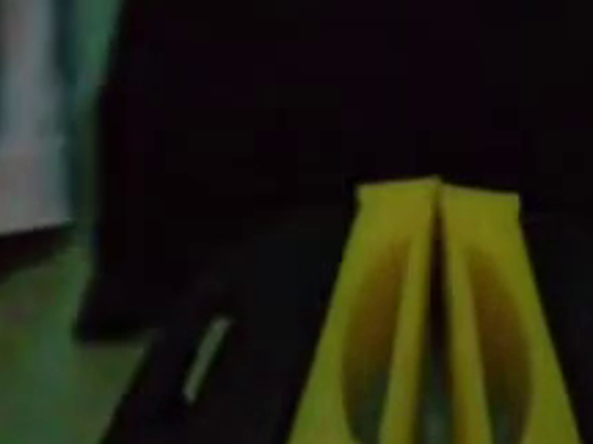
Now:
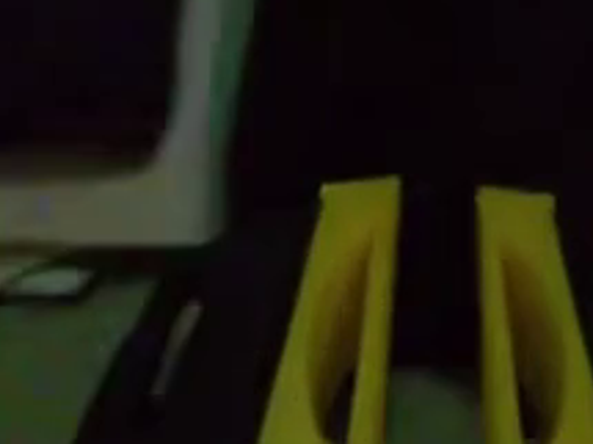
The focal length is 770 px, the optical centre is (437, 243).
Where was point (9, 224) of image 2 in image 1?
out of view
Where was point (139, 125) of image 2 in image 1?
out of view
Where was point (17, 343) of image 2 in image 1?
out of view
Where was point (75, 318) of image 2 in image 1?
out of view
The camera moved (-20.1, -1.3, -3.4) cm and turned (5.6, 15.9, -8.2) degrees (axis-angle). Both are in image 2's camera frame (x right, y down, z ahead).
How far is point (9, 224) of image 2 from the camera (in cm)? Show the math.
Same point in image 1: out of view, so can't triangulate
Depth ≈ 29.5 cm
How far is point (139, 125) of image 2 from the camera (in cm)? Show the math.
Same point in image 1: out of view, so can't triangulate
Depth ≈ 32.4 cm
